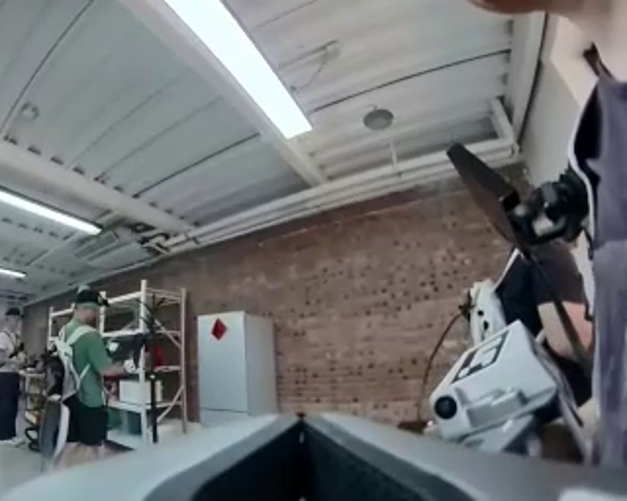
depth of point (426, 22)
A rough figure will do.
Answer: 61 inches
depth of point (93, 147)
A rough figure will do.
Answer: 85 inches
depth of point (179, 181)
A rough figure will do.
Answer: 114 inches
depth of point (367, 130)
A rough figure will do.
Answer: 100 inches
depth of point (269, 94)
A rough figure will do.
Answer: 63 inches
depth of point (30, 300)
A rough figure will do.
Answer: 172 inches
